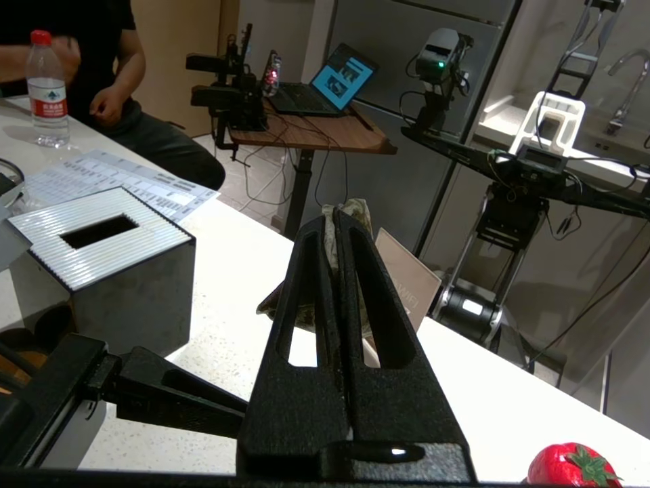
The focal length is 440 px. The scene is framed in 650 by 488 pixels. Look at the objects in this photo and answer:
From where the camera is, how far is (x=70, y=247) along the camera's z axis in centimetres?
39.9

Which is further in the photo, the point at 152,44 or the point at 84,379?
the point at 152,44

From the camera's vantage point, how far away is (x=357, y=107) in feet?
5.452

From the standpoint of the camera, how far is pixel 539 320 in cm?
162.9

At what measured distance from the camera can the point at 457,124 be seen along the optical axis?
1.549 m

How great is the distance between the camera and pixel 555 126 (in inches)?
49.53

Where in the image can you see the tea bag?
[359,211]

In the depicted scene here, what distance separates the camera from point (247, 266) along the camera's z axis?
0.669 meters

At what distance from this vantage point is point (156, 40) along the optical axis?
254.0 centimetres

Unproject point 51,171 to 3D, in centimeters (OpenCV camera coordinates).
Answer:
(-51.1, -13.6, 77.9)

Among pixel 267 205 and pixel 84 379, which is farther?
pixel 267 205

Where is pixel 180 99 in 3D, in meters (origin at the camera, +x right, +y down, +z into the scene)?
(-0.991, -0.981, 2.914)

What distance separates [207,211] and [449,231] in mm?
1172

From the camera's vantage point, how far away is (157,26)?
2.516 meters

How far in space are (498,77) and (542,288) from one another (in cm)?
74.1

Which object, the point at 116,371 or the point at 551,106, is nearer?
the point at 116,371

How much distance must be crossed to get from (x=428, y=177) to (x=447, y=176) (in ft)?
0.233

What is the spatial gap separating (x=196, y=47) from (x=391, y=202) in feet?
6.333
